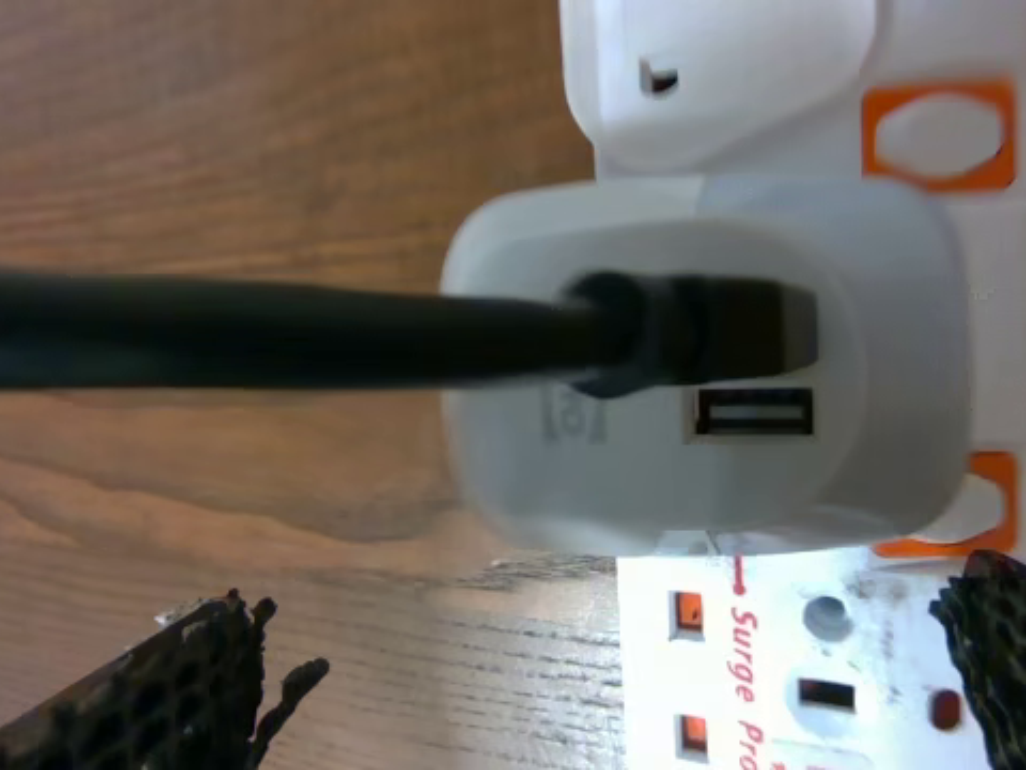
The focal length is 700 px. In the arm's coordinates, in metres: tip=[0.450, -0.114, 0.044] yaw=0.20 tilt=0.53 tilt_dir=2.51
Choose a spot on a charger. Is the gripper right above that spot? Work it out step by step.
Charger: at (806, 458)
Where the gripper would land: (642, 571)
Error right in the picture ≈ 0.030 m
Error up in the picture ≈ 0.027 m
Picture right, in the arm's axes = (cos(yaw), sin(yaw)) = (cos(0.20), sin(0.20)) = (0.980, 0.199)
Picture up, in the arm's axes = (-sin(yaw), cos(yaw)) = (-0.199, 0.980)
Move = error right × picture right + error up × picture up = 0.030 × (0.980, 0.199) + 0.027 × (-0.199, 0.980) = (0.024, 0.032) m
Goal = tip + move = (0.450, -0.114) + (0.024, 0.032) = (0.474, -0.082) m
Length of the move = √(0.024² + 0.032²) = 0.040 m
Lined up (within 0.02 m)? 0.040 ≥ 0.02, so no
